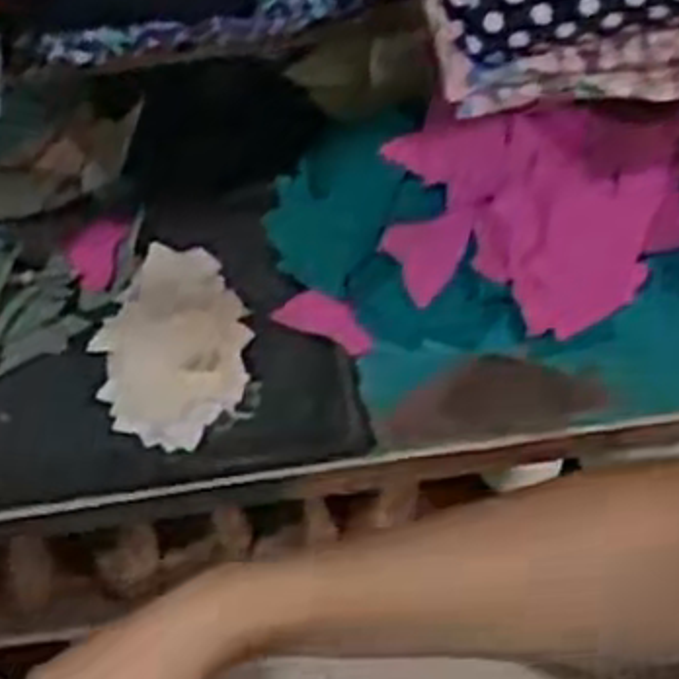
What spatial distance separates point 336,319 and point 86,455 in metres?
0.197

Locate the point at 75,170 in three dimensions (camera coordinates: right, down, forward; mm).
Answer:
(-204, -130, 1072)

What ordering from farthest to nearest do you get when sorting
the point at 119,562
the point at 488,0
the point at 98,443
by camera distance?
the point at 119,562, the point at 98,443, the point at 488,0

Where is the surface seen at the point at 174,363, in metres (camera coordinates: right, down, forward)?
(-0.109, 0.016, 0.913)

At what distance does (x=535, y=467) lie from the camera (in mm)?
952

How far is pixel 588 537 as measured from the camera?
0.483m

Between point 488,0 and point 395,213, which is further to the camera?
point 395,213

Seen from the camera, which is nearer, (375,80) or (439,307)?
(439,307)

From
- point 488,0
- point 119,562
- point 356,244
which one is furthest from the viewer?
point 119,562

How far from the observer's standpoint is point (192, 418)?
0.884m

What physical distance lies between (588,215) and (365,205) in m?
0.158

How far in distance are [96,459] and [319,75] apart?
0.361 m

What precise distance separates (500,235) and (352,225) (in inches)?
4.16

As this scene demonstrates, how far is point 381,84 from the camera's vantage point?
1076 millimetres

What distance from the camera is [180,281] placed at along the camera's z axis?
974mm

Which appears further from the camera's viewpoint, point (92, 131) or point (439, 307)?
point (92, 131)

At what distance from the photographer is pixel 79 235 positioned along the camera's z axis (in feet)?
3.237

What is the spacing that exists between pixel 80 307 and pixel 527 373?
1.023ft

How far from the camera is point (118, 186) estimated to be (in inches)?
42.30

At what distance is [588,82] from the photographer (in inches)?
30.20

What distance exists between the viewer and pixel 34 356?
931 millimetres

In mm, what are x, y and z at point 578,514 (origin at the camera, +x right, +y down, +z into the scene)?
(84, 62, 492)

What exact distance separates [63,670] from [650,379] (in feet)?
1.757
